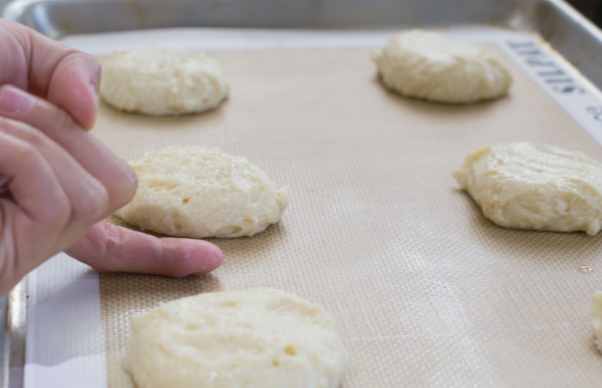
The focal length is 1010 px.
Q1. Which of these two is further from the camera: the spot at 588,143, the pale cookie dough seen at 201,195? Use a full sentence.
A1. In this photo, of the spot at 588,143 and the pale cookie dough seen at 201,195, the more distant one is the spot at 588,143.

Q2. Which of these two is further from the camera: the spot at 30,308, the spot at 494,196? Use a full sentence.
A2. In this photo, of the spot at 30,308 and the spot at 494,196, the more distant one is the spot at 494,196.

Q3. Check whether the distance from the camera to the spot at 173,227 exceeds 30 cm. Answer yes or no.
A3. yes

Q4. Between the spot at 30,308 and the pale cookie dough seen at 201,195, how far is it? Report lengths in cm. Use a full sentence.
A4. The direct distance between the pale cookie dough seen at 201,195 and the spot at 30,308 works out to 8.1 cm.

